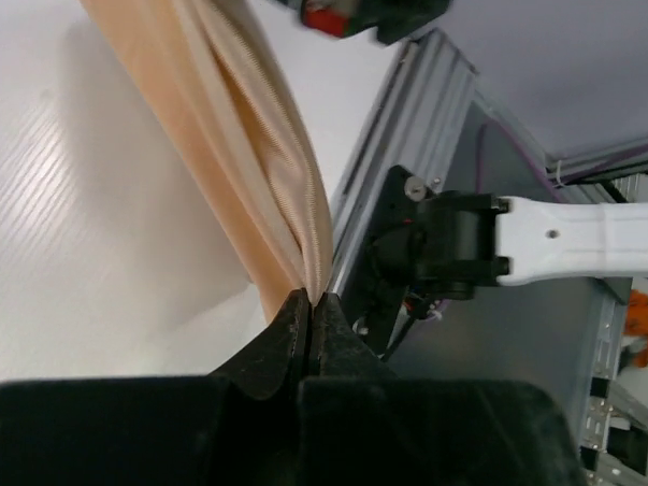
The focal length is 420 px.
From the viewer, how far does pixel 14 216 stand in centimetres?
28.5

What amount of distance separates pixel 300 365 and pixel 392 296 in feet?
1.188

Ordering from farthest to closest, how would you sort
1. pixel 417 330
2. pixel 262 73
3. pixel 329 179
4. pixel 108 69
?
1. pixel 417 330
2. pixel 329 179
3. pixel 108 69
4. pixel 262 73

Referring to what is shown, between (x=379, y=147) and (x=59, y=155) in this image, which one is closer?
(x=59, y=155)

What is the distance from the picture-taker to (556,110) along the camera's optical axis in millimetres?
554

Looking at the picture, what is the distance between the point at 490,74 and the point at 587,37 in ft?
0.385

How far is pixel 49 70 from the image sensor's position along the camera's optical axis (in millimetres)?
306

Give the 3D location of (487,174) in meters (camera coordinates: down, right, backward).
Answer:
(-0.093, 0.223, -0.569)

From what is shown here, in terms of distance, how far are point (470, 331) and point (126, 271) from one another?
1.304ft

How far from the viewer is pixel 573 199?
0.657 meters

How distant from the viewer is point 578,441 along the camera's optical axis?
0.635 metres

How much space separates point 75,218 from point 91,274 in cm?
4.2

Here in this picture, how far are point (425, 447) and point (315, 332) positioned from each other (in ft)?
0.241

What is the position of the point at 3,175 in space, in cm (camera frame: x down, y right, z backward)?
(-4.5, -21.5, -28.4)

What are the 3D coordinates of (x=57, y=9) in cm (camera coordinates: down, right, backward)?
(-17.1, -19.5, -31.3)

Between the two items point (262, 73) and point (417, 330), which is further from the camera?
point (417, 330)

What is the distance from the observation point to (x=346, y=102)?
453mm

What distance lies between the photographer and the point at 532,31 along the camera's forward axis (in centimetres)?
46.9

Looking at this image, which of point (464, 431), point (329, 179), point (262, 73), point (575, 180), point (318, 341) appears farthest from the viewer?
point (575, 180)

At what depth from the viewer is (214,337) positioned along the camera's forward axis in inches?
13.73

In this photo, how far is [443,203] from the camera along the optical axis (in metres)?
0.334

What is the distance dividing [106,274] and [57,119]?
0.116m

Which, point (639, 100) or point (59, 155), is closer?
point (59, 155)
